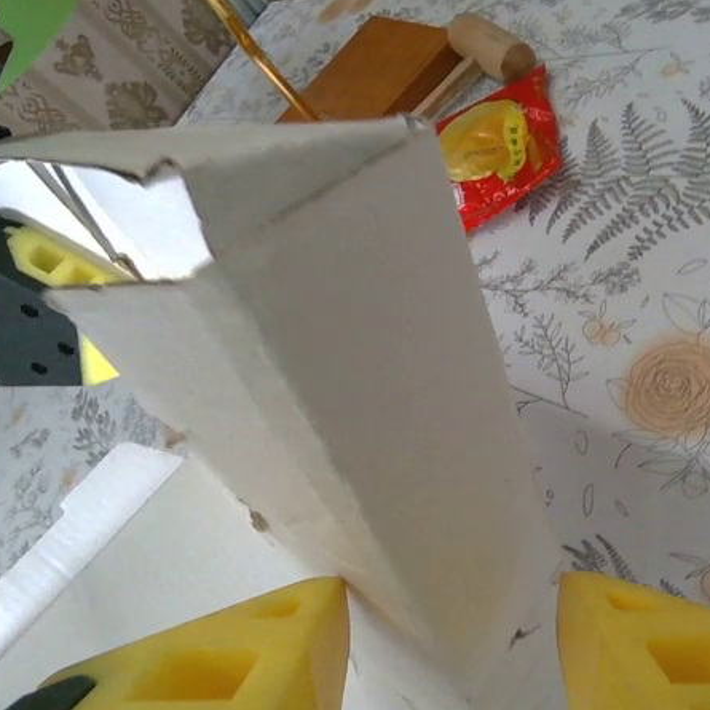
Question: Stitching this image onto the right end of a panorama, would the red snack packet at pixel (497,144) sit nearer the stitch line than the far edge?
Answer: no

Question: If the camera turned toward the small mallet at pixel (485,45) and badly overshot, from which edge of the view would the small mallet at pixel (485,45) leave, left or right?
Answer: left

